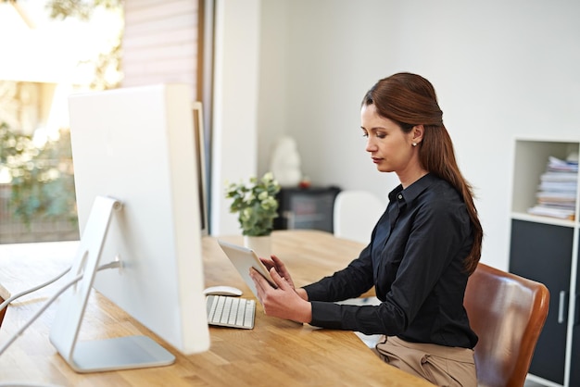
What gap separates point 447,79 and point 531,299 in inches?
111

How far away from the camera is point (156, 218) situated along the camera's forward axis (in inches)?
50.8

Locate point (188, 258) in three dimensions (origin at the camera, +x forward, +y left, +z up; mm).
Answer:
(1238, 177, -114)

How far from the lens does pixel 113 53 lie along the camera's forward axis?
4754mm

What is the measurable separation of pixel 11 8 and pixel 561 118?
10.8 feet

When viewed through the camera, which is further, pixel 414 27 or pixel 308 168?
pixel 308 168

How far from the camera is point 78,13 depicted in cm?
457

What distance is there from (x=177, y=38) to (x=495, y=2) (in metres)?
2.16

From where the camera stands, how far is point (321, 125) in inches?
217

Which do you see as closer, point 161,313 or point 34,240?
point 161,313

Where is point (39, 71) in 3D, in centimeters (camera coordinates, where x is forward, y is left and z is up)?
(448, 158, 77)

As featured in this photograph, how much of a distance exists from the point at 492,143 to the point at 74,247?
251cm

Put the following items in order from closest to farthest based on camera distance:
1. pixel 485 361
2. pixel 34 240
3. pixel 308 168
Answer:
pixel 485 361 < pixel 34 240 < pixel 308 168

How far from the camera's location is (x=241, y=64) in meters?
4.89

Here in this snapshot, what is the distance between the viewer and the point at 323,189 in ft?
17.2

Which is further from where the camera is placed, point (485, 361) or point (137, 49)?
point (137, 49)

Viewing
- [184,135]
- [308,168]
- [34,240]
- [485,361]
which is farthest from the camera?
[308,168]

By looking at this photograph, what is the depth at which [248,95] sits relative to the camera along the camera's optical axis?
16.2 feet

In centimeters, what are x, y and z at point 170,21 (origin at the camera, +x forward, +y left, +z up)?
(497, 84, 120)

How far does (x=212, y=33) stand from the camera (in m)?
4.93

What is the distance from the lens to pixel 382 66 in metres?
4.98

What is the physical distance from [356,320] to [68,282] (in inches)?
27.9

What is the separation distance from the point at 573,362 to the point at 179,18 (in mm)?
3352
